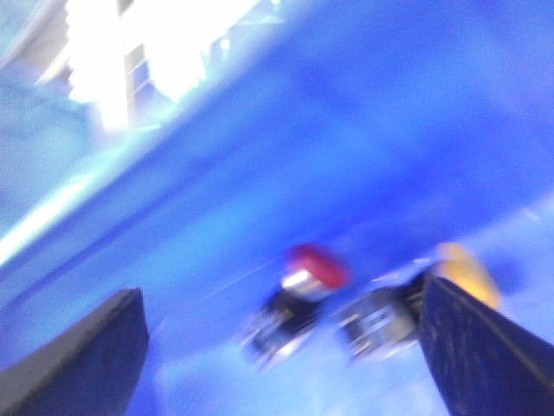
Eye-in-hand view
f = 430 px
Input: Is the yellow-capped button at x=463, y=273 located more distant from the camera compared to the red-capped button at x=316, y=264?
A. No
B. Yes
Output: A. No
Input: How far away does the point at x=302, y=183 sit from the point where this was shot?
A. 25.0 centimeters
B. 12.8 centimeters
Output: A. 25.0 centimeters
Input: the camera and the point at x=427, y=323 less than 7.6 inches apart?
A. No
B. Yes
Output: B. Yes
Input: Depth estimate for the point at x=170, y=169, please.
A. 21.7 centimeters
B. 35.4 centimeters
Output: A. 21.7 centimeters
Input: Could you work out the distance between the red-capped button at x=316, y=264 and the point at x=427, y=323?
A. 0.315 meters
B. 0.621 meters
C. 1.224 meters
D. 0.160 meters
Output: D. 0.160 meters
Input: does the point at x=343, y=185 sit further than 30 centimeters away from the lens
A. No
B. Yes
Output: A. No
